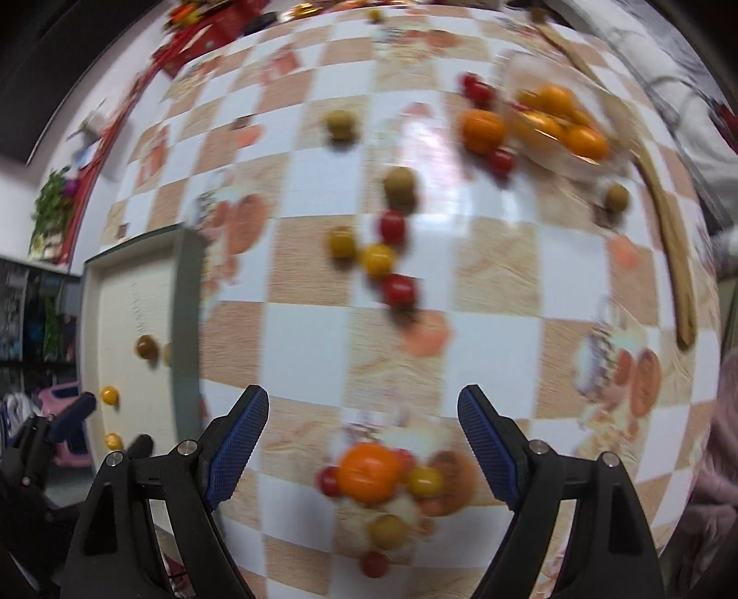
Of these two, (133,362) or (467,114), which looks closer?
(467,114)

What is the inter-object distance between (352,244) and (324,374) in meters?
0.085

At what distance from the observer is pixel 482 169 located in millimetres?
173

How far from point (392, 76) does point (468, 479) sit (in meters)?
0.340

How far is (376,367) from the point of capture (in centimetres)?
17.5

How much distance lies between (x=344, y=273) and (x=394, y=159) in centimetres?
9.5

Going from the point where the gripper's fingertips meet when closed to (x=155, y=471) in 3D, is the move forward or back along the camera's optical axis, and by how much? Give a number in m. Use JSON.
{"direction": "back", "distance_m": 0.072}

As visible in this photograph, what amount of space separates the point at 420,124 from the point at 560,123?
11.4 cm

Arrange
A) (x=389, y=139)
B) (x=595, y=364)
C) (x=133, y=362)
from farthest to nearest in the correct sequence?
1. (x=133, y=362)
2. (x=389, y=139)
3. (x=595, y=364)

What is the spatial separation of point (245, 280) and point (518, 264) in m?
0.194

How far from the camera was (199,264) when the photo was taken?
0.207 meters

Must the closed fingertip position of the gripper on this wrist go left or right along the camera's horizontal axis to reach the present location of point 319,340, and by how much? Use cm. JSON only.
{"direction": "left", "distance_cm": 2.9}

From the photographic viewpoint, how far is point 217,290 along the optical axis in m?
0.207

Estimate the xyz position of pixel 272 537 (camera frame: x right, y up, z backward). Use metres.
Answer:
(-0.076, -0.190, -0.176)

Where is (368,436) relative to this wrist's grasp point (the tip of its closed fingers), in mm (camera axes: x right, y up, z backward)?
(3, -42, -42)

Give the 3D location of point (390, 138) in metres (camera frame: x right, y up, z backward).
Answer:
(0.022, 0.137, -0.190)

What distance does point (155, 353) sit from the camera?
204mm

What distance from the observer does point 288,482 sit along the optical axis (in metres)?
0.179

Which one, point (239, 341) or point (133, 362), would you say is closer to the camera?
point (239, 341)

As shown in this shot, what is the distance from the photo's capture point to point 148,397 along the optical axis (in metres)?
0.210

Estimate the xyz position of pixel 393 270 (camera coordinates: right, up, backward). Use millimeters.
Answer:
(19, 26, -169)

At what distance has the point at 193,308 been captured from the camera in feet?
0.657

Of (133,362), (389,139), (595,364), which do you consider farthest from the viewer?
(133,362)

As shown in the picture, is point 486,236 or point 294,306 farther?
point 294,306

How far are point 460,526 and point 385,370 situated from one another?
12.9 centimetres

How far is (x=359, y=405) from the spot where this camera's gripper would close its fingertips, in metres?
0.050

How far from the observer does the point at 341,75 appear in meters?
0.210
